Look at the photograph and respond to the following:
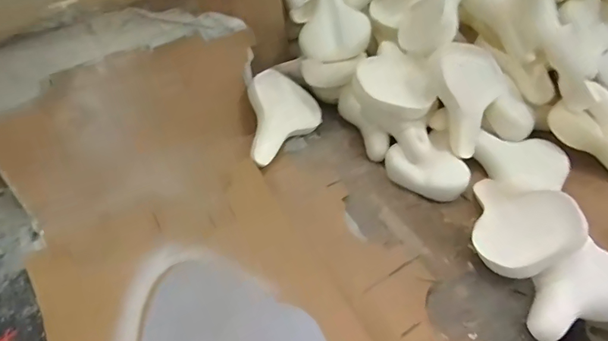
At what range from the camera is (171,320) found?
2.457 ft

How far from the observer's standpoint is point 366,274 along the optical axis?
784 mm

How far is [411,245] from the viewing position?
2.793ft

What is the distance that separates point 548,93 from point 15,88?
46.46 inches

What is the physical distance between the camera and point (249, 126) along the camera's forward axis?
1.044 metres

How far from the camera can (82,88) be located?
0.854 m

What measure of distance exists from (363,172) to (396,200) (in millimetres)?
109

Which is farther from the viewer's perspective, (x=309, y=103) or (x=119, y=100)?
(x=309, y=103)

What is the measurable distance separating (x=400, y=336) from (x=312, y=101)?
2.022ft

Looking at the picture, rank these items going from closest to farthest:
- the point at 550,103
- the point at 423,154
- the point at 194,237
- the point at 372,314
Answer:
1. the point at 372,314
2. the point at 194,237
3. the point at 423,154
4. the point at 550,103

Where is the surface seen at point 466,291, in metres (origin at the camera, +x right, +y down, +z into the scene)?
(0.312, 0.234, 0.782)

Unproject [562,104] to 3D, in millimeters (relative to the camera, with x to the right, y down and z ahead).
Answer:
(640, -163, 1005)

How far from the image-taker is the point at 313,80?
3.439 feet

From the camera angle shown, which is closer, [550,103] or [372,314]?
[372,314]

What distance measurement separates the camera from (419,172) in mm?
919

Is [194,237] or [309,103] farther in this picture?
[309,103]

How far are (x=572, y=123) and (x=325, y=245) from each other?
0.708 metres

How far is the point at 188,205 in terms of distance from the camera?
33.52 inches

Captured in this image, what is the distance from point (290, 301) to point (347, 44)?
2.234ft

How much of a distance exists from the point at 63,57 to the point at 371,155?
27.94 inches

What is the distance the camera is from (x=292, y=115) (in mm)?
1012

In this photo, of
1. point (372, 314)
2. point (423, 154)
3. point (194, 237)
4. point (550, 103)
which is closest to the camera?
point (372, 314)

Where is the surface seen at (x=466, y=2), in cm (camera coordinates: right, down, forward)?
(43.2, -44.7, 107.7)
